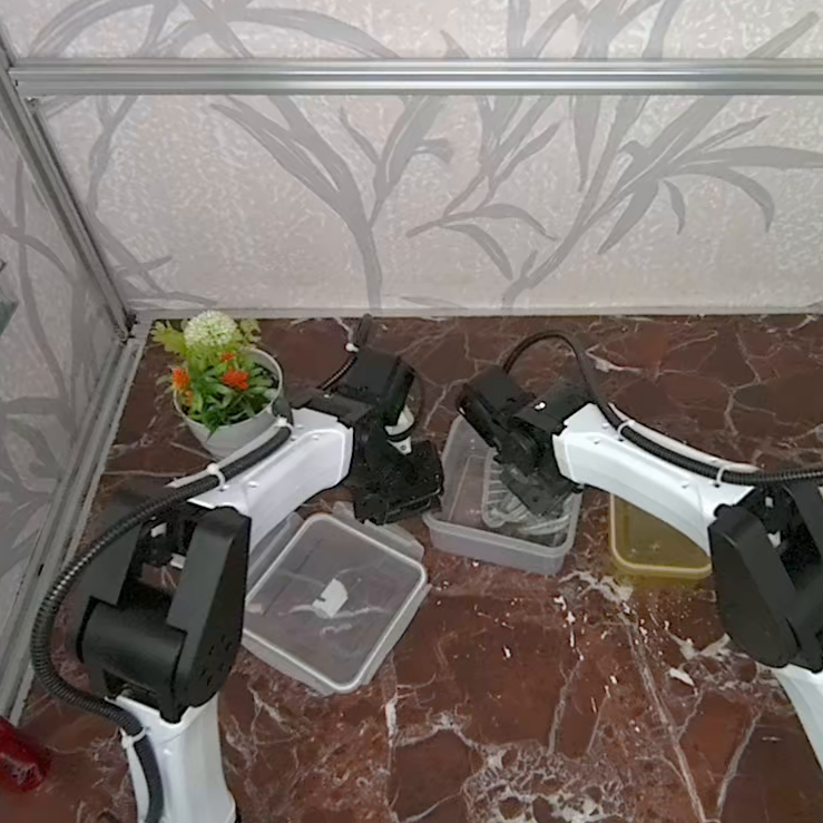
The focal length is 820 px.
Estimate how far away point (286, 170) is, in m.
1.079
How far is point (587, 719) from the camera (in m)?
0.867
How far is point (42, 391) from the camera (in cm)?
108.3
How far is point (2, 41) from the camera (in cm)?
92.1
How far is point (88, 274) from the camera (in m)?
1.156
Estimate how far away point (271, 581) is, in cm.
95.3
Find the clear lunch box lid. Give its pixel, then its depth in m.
(336, 604), 0.944 m
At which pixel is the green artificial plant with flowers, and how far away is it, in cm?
(217, 376), 94.3 cm
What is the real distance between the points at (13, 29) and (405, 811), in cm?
94.4
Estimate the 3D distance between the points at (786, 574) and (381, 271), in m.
0.792
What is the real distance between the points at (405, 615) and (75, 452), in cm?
55.2
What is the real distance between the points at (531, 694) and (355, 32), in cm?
76.4
